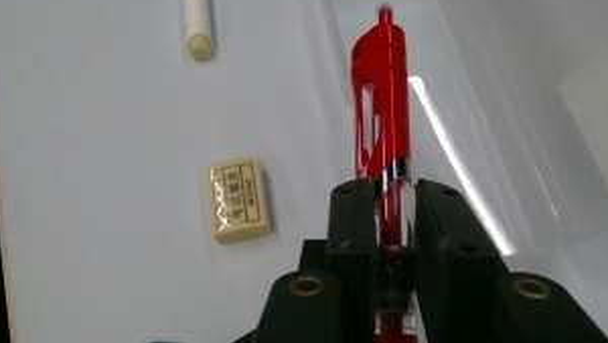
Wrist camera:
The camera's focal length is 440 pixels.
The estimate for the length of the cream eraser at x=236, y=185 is 34 millimetres.
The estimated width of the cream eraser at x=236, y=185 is 22 millimetres.
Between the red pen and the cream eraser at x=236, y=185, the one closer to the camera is the red pen.
